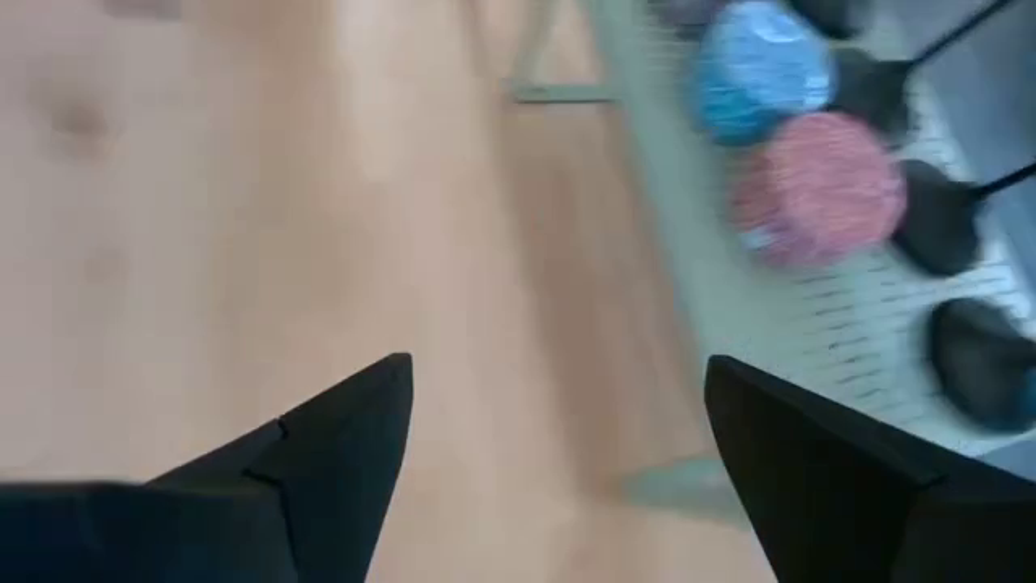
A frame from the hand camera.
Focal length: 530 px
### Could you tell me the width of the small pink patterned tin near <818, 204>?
About 7 cm, judging by the image.

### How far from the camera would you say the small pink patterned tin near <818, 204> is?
The camera is 21 cm from the small pink patterned tin near <818, 204>.

